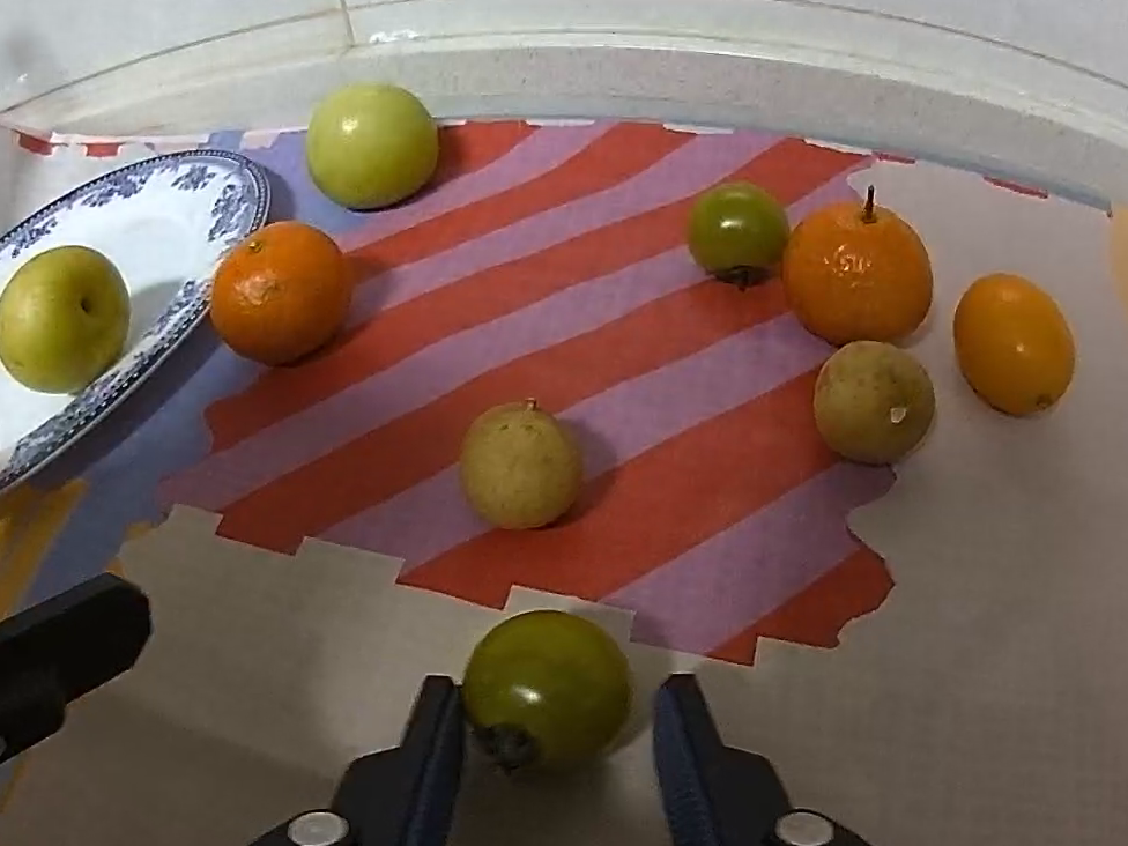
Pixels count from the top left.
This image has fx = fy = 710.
Could you figure out which of the blue-rimmed white plate at (165,217) and the green tomato at (544,681) is farther away? Format: JSON
Answer: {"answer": "blue-rimmed white plate"}
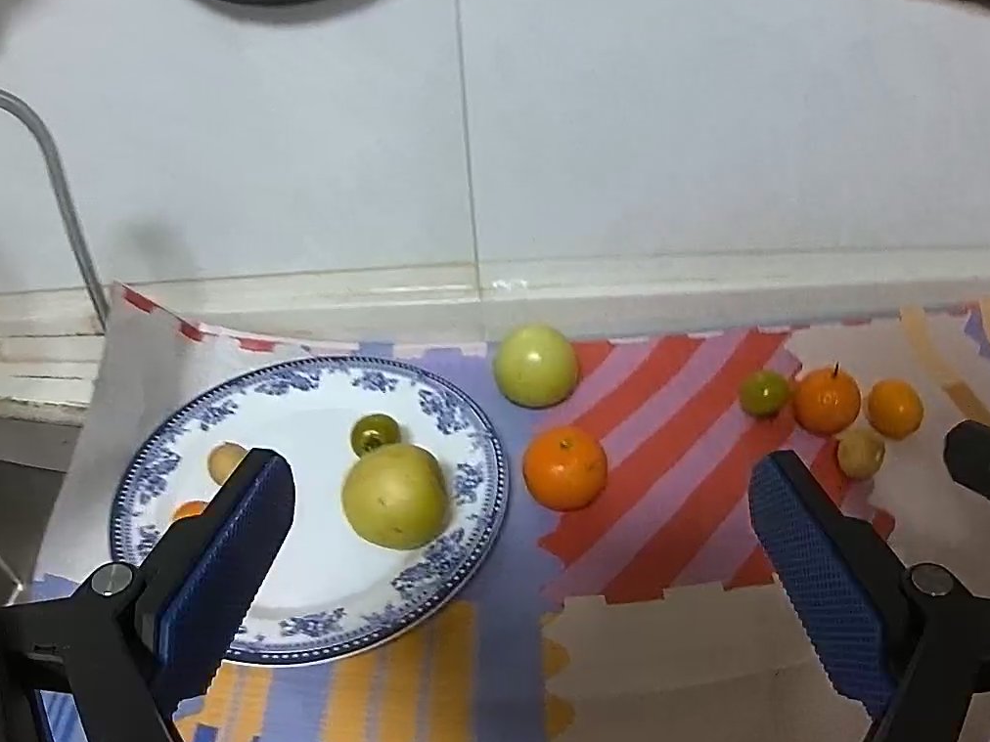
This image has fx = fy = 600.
Could you figure out which of the blue-and-white floral plate at (335,593) and the orange fruit at (563,461) is farther away? Format: JSON
Answer: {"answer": "orange fruit"}
